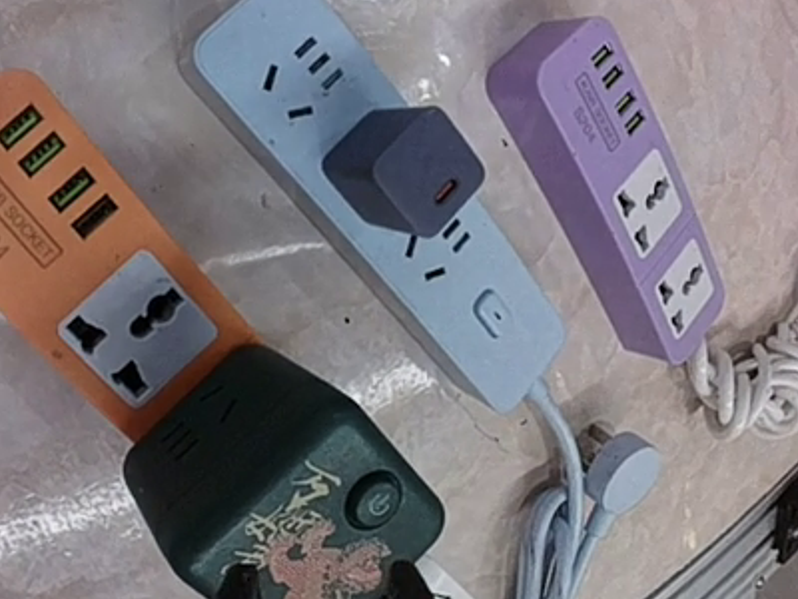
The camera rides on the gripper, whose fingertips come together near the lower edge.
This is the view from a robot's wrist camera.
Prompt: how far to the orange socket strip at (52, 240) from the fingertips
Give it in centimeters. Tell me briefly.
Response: Roughly 12.0 cm.

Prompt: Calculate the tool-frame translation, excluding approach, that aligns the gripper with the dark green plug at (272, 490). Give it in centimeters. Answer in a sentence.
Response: Go 1.0 cm left and 2.5 cm down.

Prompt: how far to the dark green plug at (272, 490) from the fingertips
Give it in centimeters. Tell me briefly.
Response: Roughly 5.3 cm.

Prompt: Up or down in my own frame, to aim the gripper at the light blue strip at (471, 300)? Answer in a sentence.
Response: The gripper should go down.

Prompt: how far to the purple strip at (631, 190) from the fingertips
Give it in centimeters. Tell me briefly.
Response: Roughly 21.9 cm.

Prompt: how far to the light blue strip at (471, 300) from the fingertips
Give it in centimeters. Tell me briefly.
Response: Roughly 15.6 cm.

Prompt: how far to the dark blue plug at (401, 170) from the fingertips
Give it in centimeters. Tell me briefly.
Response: Roughly 11.4 cm.

